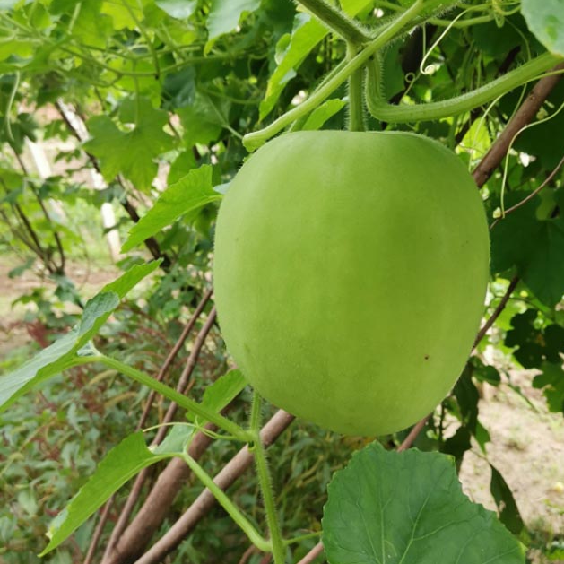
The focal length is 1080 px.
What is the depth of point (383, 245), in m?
0.61
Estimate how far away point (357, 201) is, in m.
0.62
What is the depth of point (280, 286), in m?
0.62
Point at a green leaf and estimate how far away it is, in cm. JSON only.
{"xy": [313, 30], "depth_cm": 79.2}
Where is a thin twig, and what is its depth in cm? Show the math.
Location: (169, 412)
Endpoints: (105, 558), (210, 289)
Apparent size = sqrt((210 - 105)**2 + (558 - 289)**2) = 289 px
Real size ~ 31.2 cm
Distance from the camera = focal length * real size / apparent size = 1080 * 31.2 / 289 = 116.6 cm
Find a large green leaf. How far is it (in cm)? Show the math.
Location: (107, 483)
Endpoints: (40, 553), (189, 426)
Apparent size = sqrt((189 - 40)**2 + (553 - 426)**2) = 196 px
Real size ~ 15.0 cm
Distance from the camera = focal length * real size / apparent size = 1080 * 15.0 / 196 = 82.7 cm
